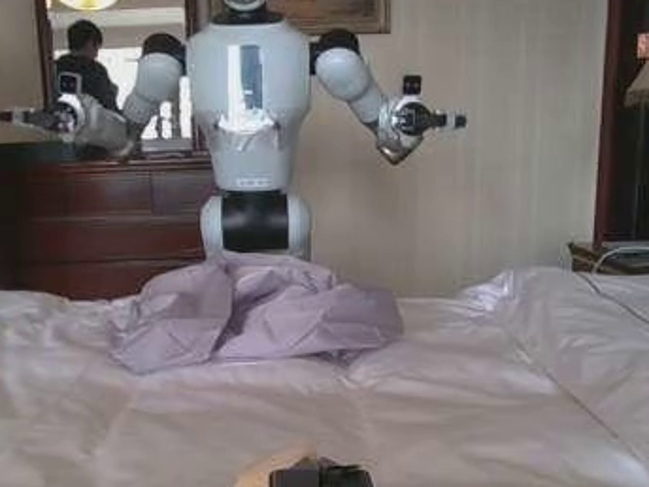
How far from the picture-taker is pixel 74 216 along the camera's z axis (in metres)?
2.960

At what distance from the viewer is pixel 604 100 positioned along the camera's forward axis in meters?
3.436

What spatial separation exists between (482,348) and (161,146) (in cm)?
251.5

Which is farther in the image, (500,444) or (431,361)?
(431,361)

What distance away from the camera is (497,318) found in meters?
1.418

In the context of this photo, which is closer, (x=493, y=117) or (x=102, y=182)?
(x=102, y=182)

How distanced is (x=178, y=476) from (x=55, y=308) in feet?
2.874

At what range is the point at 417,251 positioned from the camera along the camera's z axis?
3.551 meters

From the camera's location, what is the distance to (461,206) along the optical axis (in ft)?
11.578

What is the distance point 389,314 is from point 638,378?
1.427ft

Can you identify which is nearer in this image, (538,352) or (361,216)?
(538,352)

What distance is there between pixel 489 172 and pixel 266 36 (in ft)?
6.688

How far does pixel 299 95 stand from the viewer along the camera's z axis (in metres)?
1.725

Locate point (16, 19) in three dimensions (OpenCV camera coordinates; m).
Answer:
(-1.378, -0.998, 3.306)

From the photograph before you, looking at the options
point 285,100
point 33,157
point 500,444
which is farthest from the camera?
point 33,157

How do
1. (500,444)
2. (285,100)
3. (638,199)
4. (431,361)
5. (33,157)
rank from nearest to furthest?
(500,444), (431,361), (285,100), (33,157), (638,199)

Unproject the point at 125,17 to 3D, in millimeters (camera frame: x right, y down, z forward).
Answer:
(-878, -990, 3296)

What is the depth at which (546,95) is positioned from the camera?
3471 millimetres

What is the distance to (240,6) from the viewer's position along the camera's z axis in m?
1.677

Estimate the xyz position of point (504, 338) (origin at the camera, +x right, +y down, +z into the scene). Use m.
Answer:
(0.299, 0.160, 1.241)

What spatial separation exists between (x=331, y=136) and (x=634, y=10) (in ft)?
4.566

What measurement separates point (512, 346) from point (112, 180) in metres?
2.153

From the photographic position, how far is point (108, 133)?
173.6 cm
